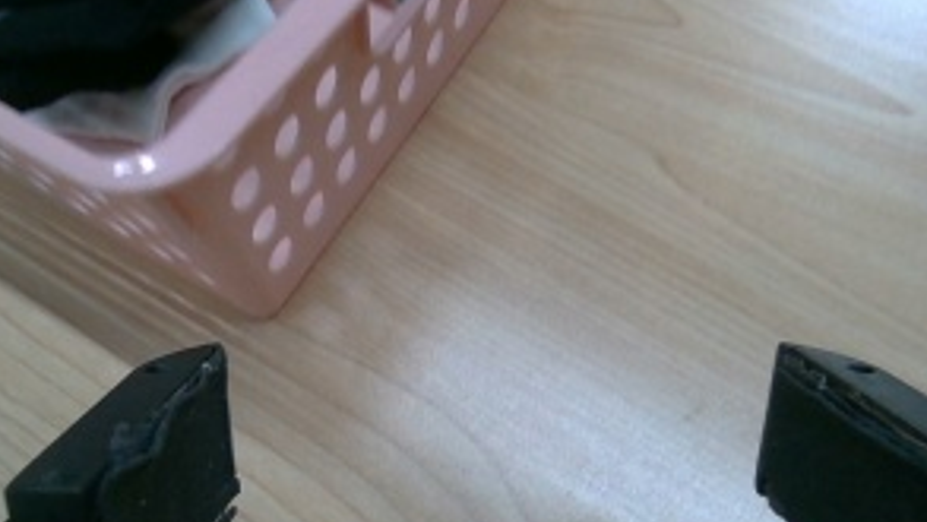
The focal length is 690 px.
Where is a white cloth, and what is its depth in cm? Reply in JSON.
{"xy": [102, 115], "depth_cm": 21.0}
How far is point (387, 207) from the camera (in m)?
0.204
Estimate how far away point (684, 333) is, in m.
0.184
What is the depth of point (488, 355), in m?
0.186
